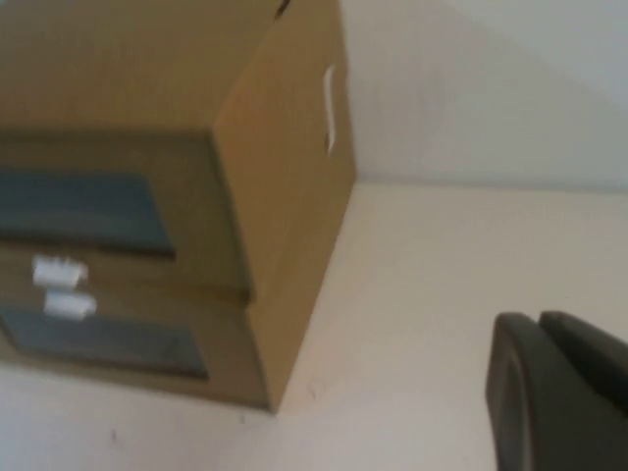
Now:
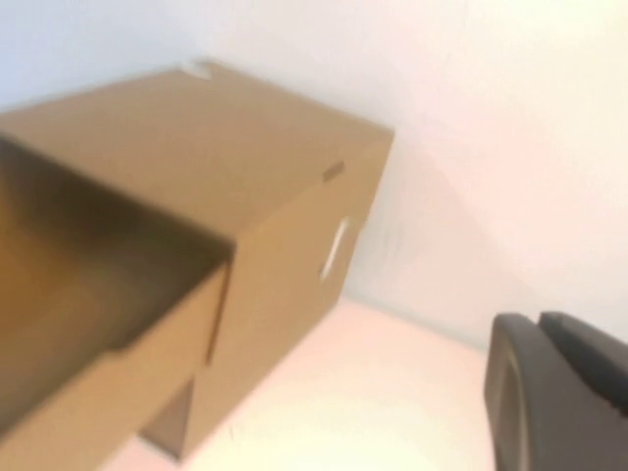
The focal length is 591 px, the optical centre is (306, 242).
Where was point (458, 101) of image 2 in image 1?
out of view
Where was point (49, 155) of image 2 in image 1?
out of view
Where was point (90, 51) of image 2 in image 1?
out of view
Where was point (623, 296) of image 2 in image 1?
out of view
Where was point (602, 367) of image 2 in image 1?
on the gripper
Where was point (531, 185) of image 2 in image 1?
out of view
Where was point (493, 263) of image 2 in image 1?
[572, 84]
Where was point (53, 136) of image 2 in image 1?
out of view
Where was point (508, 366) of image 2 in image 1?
on the gripper
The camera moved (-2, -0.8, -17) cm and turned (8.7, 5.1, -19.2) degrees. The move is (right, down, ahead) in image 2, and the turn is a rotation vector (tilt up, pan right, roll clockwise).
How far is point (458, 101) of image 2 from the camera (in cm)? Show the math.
Same point in image 1: out of view, so can't triangulate
Estimated depth ≈ 66.4 cm
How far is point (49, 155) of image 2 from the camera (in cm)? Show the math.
Same point in image 1: out of view, so can't triangulate
Estimated depth ≈ 48.8 cm
